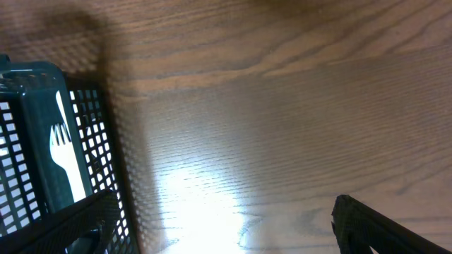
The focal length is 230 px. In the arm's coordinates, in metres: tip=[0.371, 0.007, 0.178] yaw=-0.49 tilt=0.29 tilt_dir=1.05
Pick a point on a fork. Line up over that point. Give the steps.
Fork: pixel (61, 147)
Spot straight below the gripper: (223, 133)
Gap right in the picture: about -0.196 m
Gap up in the picture: about -0.017 m
Picture right, in the arm's axes = (cos(yaw), sin(yaw)) = (cos(-0.49), sin(-0.49)) = (0.882, -0.471)
Picture up, in the arm's axes = (-sin(yaw), cos(yaw)) = (0.471, 0.882)
Move = gap right * picture right + gap up * picture up = -0.196 * (0.882, -0.471) + (-0.017) * (0.471, 0.882) = (-0.181, 0.077) m
Target = tip + move = (0.371, 0.007) + (-0.181, 0.077) = (0.190, 0.084) m
Distance to move = sqrt((-0.181)^2 + 0.077^2) = 0.197 m
Lined up already (within 0.02 m)? 0.197 >= 0.02, so no
